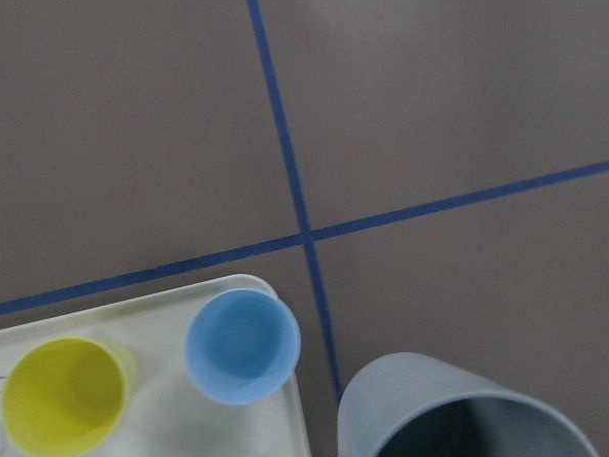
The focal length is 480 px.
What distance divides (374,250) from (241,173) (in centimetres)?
13.6

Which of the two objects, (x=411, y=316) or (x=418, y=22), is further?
(x=418, y=22)

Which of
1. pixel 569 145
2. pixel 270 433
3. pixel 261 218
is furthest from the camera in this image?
pixel 569 145

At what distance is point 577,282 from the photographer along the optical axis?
1.451ft

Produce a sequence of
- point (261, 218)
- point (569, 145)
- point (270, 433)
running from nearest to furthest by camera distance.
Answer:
point (270, 433) < point (261, 218) < point (569, 145)

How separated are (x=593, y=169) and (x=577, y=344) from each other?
169 mm

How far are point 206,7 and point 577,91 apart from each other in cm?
36.9

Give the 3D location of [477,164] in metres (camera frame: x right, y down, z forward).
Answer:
(0.163, -0.061, 0.449)

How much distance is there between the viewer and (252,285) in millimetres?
399

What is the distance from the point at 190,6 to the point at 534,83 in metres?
0.338

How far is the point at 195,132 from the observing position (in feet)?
1.390

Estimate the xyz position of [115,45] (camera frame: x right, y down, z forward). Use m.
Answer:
(-0.167, -0.162, 0.427)

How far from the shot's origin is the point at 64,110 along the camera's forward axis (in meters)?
0.414

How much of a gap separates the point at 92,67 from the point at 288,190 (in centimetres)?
20.2

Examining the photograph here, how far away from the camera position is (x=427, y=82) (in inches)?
17.94

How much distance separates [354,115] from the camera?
0.443m

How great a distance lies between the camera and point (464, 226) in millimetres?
438

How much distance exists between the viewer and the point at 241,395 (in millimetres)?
313

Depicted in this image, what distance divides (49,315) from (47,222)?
76 millimetres

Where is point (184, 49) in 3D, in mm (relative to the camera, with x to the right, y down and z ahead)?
(-108, -161, 434)

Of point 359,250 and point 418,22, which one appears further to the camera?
point 418,22

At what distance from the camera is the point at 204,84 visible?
431mm

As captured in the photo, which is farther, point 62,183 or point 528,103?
point 528,103
